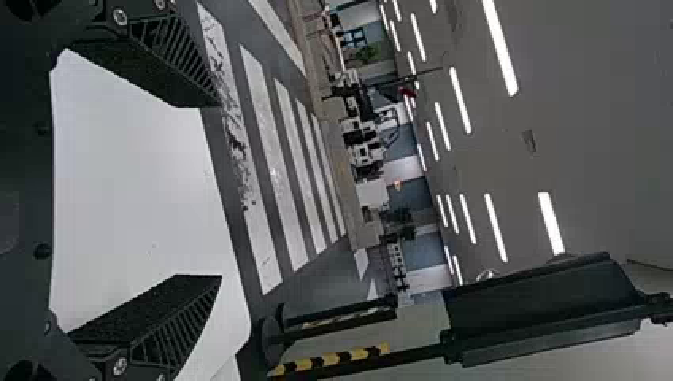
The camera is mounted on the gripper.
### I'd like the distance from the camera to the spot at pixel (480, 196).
686 cm

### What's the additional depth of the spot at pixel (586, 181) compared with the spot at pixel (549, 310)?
158 cm

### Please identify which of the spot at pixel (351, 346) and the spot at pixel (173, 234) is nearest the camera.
The spot at pixel (173, 234)

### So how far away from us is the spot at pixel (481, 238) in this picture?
751 cm

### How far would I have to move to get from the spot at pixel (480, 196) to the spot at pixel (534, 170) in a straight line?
291 cm

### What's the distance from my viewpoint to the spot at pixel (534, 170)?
401 cm

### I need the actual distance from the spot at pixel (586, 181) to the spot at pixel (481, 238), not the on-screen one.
477 cm

